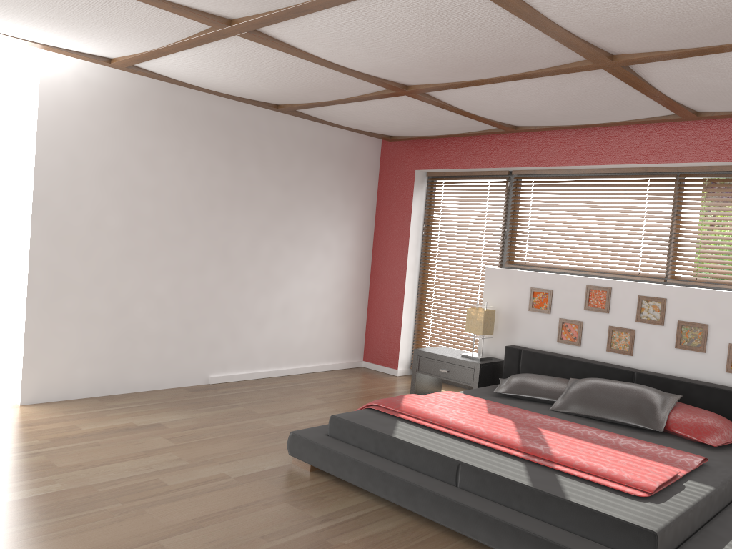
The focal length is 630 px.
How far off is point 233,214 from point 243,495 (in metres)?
2.86

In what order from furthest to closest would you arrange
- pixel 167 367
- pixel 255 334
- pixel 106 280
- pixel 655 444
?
pixel 255 334, pixel 167 367, pixel 106 280, pixel 655 444

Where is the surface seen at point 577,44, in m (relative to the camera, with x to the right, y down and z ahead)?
(1.02, -1.11, 3.08)

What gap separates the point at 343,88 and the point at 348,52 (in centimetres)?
90

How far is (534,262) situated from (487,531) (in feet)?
11.0

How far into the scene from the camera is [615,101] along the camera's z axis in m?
4.02

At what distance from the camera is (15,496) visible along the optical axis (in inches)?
117

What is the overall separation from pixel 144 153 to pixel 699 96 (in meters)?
3.84

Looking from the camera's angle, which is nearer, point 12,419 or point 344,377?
point 12,419

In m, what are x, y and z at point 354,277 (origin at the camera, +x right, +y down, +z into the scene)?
(-0.12, 0.03, 6.62)

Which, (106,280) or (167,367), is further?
(167,367)

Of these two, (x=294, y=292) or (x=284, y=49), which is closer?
(x=284, y=49)

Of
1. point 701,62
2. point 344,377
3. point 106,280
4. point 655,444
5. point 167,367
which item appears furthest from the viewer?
point 344,377

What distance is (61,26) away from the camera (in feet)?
11.0

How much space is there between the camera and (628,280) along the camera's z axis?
5.09 m

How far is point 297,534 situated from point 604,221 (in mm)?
3716

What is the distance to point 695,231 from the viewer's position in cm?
474

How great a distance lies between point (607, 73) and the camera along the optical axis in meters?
3.57

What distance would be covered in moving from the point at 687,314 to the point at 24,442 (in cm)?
439

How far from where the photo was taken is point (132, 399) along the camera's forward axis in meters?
4.78

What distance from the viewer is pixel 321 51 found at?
11.5ft

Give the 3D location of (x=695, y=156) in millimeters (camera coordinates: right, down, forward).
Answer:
(2378, -850, 4580)

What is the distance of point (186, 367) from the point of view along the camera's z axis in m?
5.29
